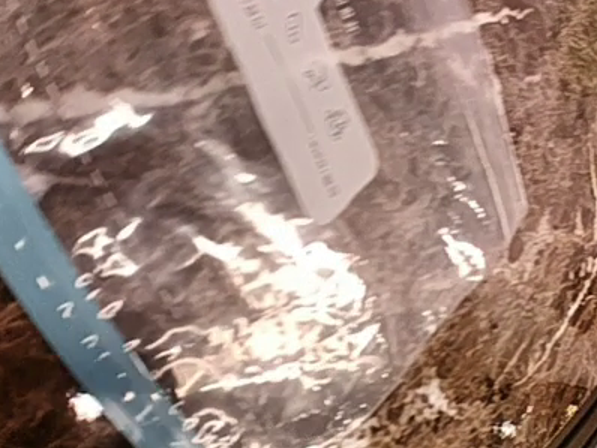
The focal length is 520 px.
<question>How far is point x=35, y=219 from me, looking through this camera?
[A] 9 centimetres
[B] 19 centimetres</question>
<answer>[A]</answer>
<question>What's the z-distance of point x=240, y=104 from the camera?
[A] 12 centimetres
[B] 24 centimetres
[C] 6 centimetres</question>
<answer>[A]</answer>
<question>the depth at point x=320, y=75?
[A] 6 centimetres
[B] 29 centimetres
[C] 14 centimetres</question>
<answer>[C]</answer>
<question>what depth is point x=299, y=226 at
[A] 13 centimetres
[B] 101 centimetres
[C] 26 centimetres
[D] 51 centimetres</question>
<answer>[A]</answer>
